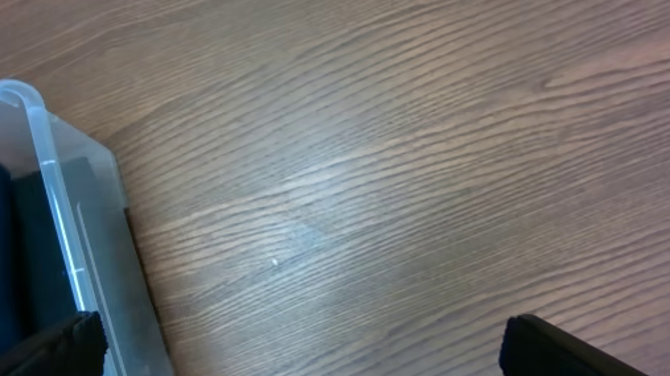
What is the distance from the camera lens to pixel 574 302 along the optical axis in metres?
0.397

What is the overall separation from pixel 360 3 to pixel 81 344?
1.396ft

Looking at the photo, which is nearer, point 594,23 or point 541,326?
point 541,326

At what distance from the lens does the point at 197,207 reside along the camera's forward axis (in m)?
0.416

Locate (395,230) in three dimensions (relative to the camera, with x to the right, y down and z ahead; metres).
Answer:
(0.056, 0.040, 0.409)

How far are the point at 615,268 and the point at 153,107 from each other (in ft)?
1.524

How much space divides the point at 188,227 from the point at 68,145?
0.135m

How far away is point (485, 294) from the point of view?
400mm

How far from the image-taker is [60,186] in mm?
284

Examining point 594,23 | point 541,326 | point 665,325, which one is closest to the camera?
point 541,326

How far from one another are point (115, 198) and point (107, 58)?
158 millimetres

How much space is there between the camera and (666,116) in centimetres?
41.6

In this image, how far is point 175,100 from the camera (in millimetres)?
430

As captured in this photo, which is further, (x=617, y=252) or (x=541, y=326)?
(x=617, y=252)

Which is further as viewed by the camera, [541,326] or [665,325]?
[665,325]

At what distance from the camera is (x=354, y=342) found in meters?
0.397

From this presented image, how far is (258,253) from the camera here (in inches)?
16.11

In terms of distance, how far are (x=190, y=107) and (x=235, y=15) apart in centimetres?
10.9

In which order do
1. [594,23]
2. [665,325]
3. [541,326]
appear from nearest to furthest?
1. [541,326]
2. [665,325]
3. [594,23]

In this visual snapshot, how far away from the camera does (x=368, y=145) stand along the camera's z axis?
419 mm

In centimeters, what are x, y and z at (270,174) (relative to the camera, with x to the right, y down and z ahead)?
(-6.4, -1.3, 41.8)

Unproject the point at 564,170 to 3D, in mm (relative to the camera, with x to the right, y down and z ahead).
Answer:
(212, -16, 412)

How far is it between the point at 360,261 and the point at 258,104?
0.185 m
